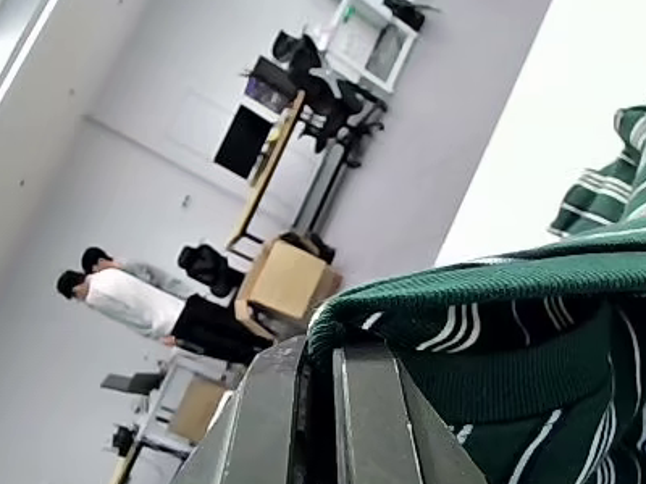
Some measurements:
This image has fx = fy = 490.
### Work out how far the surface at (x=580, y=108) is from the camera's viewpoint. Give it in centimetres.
46.1 cm

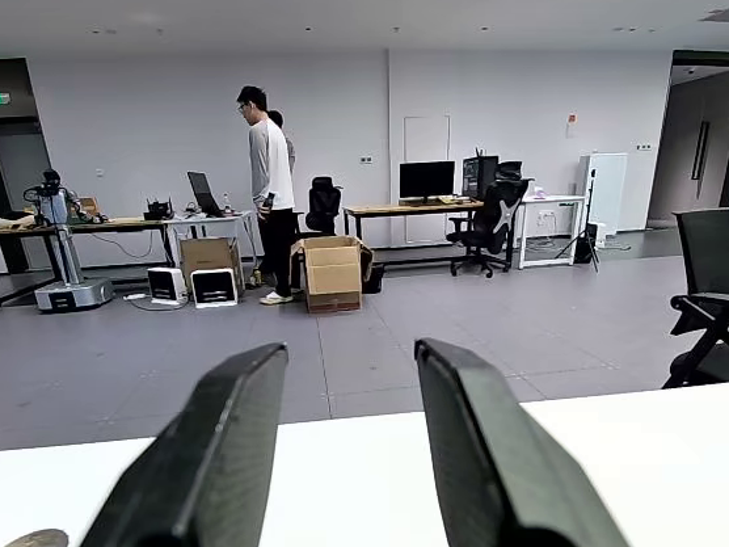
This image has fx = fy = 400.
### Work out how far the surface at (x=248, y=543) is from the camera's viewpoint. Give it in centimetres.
6.5 cm

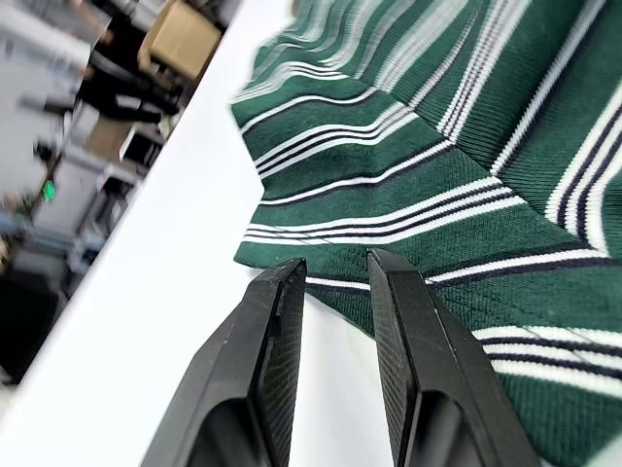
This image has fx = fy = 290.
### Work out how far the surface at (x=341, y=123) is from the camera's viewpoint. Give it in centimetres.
14.2 cm

